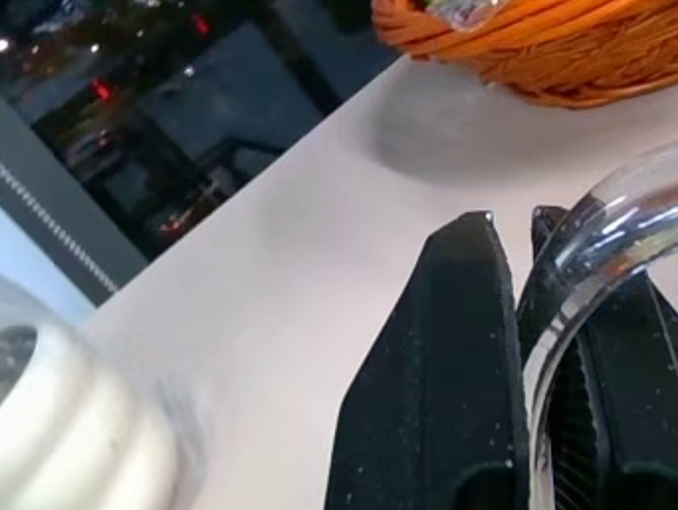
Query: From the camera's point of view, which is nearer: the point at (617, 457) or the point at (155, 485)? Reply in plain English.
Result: When the point at (617, 457) and the point at (155, 485) are compared by distance to the camera, the closer is the point at (617, 457).
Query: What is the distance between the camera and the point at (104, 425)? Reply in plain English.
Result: The point at (104, 425) is at a depth of 274 mm.
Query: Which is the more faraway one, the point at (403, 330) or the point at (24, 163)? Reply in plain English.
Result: Of the point at (403, 330) and the point at (24, 163), the one with the larger depth is the point at (24, 163).
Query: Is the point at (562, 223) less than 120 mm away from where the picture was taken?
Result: Yes
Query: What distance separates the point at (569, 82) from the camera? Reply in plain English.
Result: In camera coordinates, the point at (569, 82) has a depth of 328 mm.
